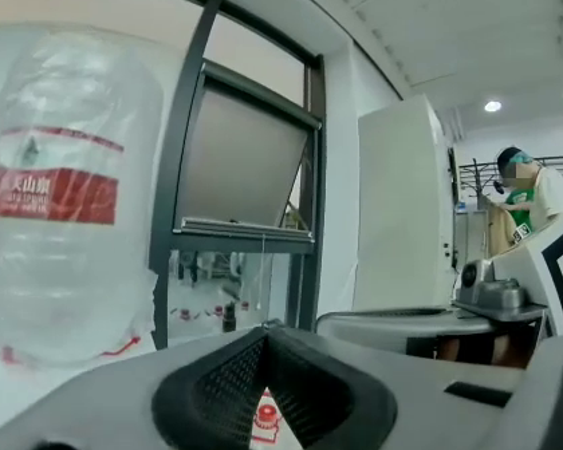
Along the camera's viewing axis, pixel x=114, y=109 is 18.2 centimeters out.
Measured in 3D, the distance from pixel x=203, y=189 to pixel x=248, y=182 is 27.2 centimeters.
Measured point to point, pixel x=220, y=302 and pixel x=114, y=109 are 131.0 centimeters apart.
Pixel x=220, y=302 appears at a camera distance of 128.4 centimeters.
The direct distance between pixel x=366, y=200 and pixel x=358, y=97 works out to 71.6 centimeters.
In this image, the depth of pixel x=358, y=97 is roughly 117.2 centimeters.
